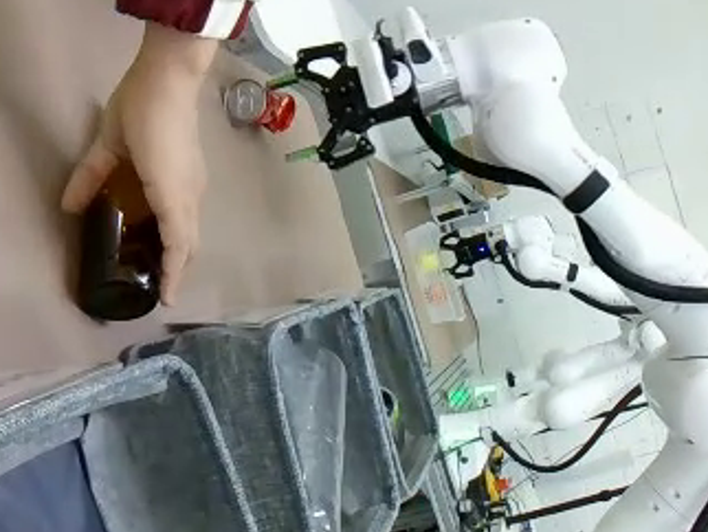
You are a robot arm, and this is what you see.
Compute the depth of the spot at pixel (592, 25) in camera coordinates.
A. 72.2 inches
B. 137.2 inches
B.
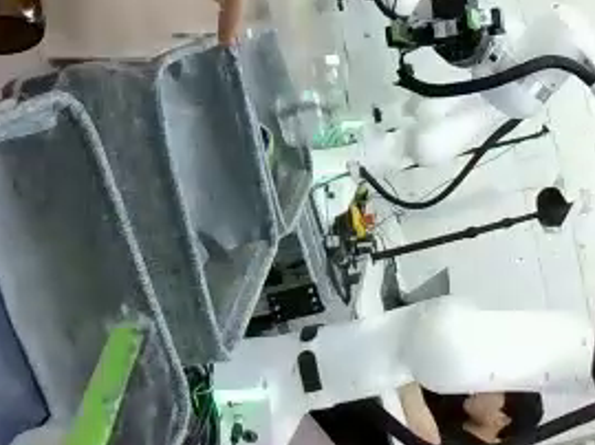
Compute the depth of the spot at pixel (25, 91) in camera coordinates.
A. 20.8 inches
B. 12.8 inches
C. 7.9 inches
A.
